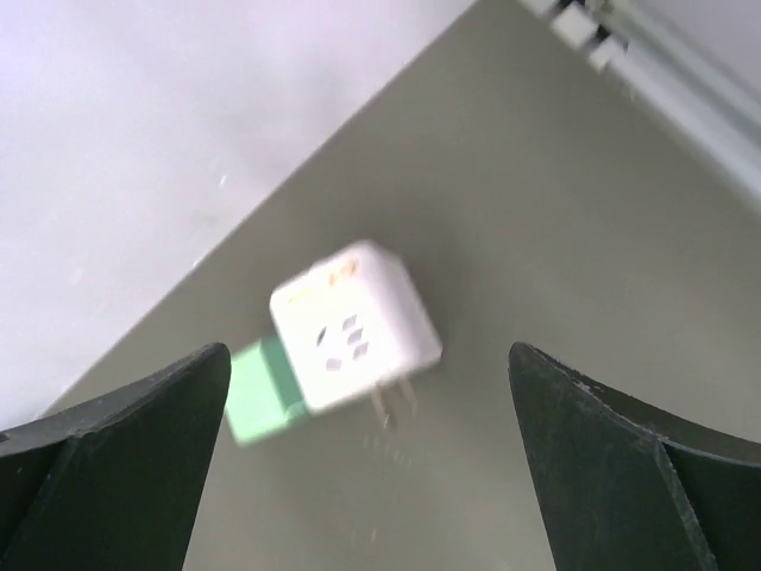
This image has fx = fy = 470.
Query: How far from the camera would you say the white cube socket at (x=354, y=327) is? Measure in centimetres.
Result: 19.7 cm
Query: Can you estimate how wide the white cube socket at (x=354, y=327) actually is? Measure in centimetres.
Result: 6.4 cm
